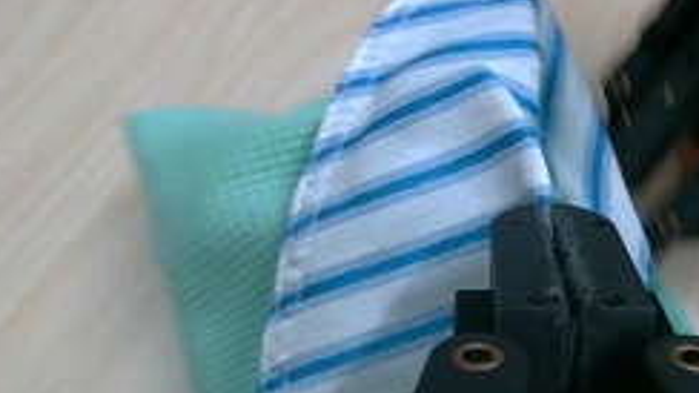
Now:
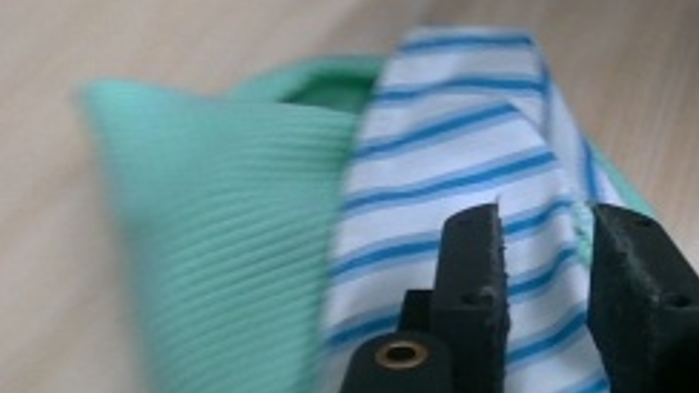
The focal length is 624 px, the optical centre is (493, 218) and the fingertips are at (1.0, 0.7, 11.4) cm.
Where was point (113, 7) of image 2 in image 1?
[163, 50]
